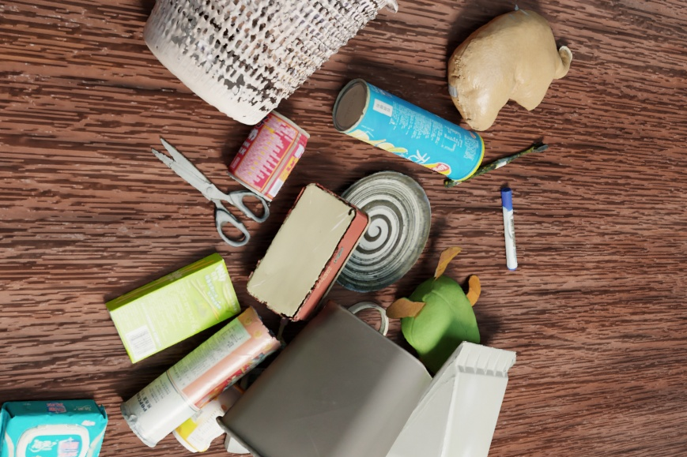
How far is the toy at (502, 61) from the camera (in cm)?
98.7
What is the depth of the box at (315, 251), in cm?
92.9
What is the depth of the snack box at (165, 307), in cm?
92.4
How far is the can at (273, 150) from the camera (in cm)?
87.5
